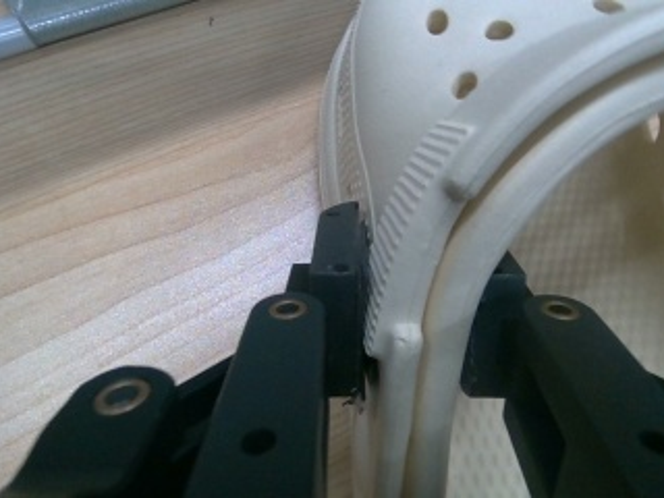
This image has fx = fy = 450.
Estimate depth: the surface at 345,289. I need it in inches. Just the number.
3
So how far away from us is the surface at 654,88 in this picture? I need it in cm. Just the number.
6
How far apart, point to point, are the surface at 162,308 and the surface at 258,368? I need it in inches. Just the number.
4
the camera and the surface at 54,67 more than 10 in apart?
No
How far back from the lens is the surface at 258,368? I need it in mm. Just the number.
62
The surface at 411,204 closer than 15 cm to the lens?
Yes
